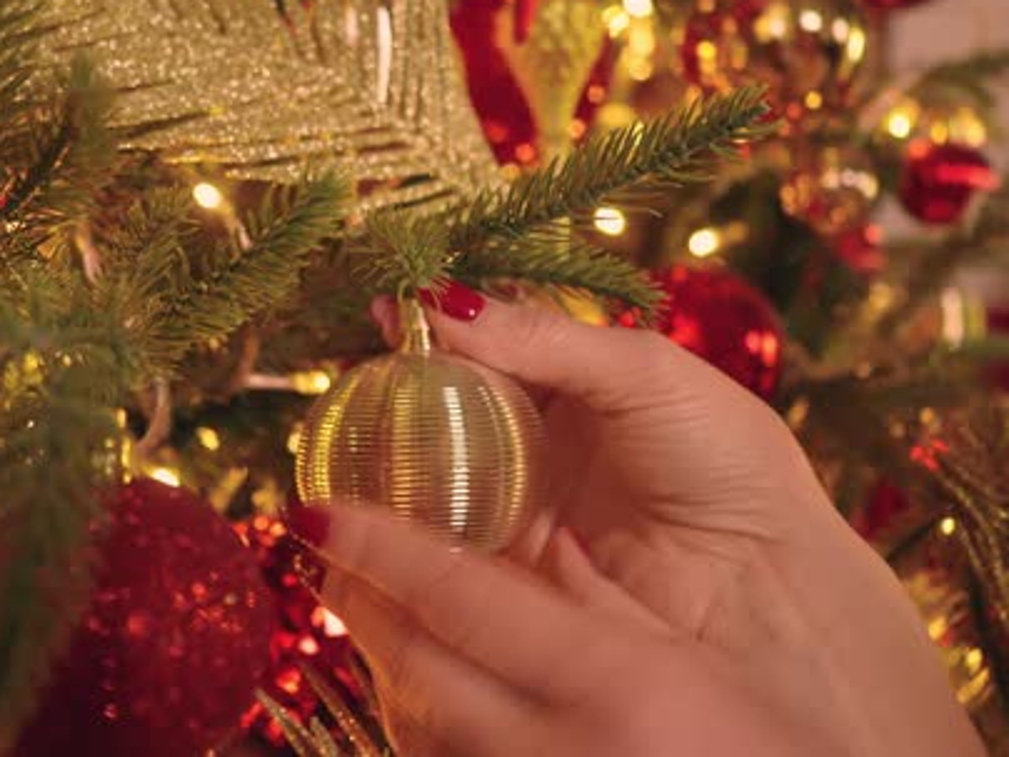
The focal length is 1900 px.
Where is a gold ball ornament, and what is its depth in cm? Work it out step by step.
Pixel: (428, 443)
Endpoints: (310, 413), (543, 473)
Size in pixels = sqrt((543 - 310)**2 + (473 - 413)**2) = 241 px
Physical size ~ 5.6 cm
Distance = focal length * physical size / size in pixels = 1900 * 5.6 / 241 = 44.1 cm
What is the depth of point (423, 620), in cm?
44.2
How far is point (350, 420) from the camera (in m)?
0.446
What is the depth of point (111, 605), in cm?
38.1
